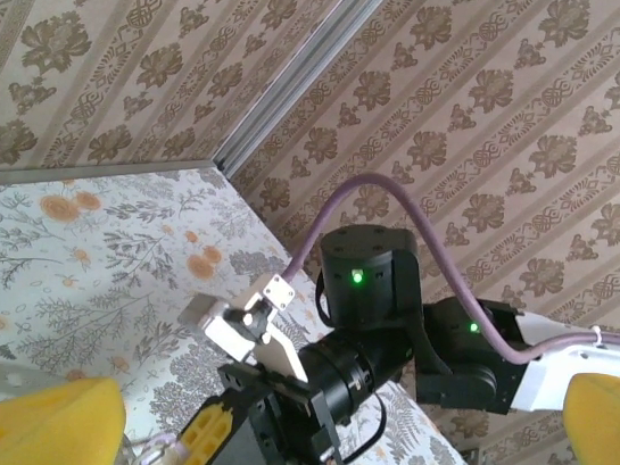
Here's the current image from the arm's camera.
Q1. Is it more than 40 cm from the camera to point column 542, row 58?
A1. Yes

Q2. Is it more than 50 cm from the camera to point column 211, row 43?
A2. Yes

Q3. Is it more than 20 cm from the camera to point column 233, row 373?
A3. Yes

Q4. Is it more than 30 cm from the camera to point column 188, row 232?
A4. Yes

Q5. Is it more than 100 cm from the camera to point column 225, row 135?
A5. No

